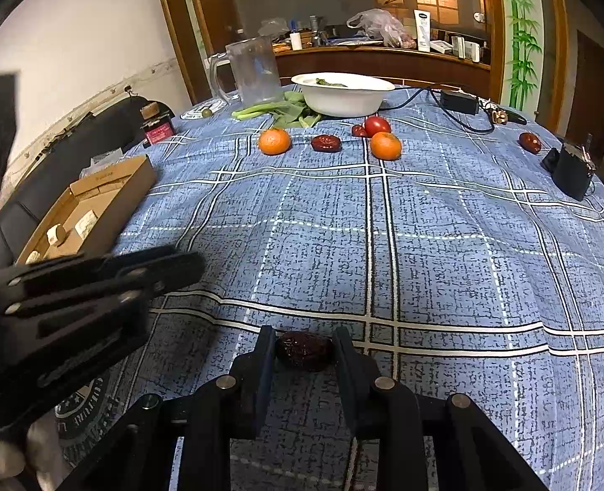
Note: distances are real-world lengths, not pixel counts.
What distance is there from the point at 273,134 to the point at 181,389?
25.9 cm

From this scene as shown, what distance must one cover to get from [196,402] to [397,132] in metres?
0.334

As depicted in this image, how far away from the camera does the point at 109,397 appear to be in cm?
11.1

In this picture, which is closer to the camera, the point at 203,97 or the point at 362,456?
the point at 362,456

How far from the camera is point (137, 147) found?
0.436 metres

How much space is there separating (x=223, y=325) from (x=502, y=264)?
7.44 inches

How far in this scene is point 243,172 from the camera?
26.4cm

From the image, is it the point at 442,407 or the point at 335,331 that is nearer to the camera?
the point at 442,407

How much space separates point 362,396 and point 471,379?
0.249 ft

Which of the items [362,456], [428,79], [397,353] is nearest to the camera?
[362,456]

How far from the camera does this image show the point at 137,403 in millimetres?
57

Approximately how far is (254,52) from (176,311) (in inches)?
16.12

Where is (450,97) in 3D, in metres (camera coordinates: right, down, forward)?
(0.262, -0.272, 0.348)

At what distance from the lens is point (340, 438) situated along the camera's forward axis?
0.092 metres

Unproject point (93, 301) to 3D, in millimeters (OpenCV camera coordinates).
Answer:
(-71, 17, 65)

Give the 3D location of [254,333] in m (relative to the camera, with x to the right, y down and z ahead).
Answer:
(-0.027, 0.049, 0.136)

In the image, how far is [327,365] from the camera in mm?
115

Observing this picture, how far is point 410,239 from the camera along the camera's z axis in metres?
0.168

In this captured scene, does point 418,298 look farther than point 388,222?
No

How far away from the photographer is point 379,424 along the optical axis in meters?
0.058

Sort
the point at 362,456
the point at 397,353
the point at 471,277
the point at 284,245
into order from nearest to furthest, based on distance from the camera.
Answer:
the point at 362,456
the point at 397,353
the point at 471,277
the point at 284,245

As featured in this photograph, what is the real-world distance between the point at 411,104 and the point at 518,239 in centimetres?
33.6

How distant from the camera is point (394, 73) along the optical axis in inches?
27.25
